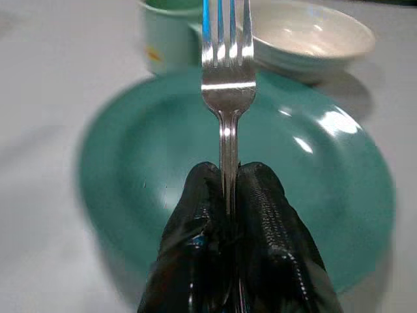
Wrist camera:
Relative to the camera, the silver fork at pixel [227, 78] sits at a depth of 117 mm.
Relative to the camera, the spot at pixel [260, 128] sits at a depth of 248 mm.
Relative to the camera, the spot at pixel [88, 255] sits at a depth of 168 mm.
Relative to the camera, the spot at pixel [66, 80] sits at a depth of 300 mm.
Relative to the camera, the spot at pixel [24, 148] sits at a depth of 227 mm.
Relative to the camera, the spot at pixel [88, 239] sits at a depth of 175 mm.
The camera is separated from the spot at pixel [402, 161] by 250 mm.
